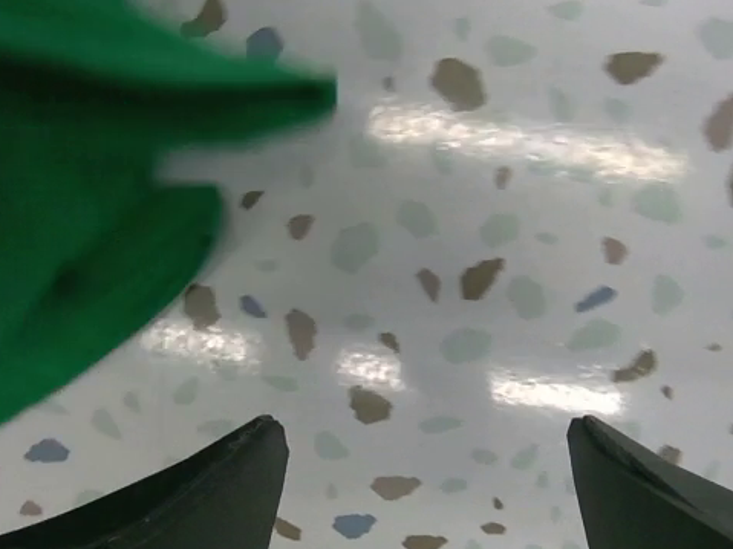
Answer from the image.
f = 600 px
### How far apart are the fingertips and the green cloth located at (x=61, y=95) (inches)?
It measures 7 inches.

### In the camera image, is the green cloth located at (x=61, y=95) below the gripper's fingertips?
No.

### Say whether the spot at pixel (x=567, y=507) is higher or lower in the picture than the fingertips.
In the picture, the spot at pixel (x=567, y=507) appears lower than the fingertips.

